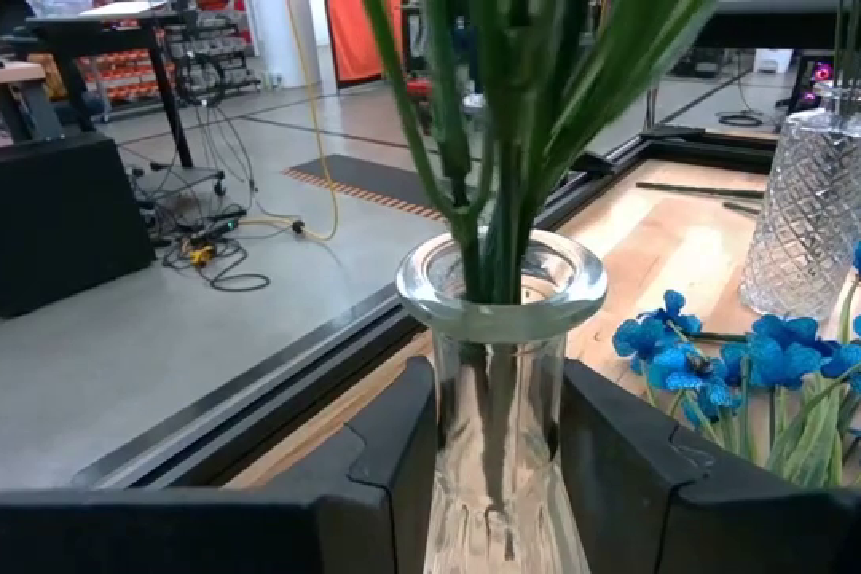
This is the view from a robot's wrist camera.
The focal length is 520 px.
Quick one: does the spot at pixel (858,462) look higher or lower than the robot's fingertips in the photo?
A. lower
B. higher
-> A.
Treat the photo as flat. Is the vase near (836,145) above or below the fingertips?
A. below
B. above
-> B.
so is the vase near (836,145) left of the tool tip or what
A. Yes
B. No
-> B.
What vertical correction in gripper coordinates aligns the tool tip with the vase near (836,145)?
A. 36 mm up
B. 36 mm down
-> A.
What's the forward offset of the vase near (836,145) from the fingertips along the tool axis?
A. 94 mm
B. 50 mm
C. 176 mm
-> C.
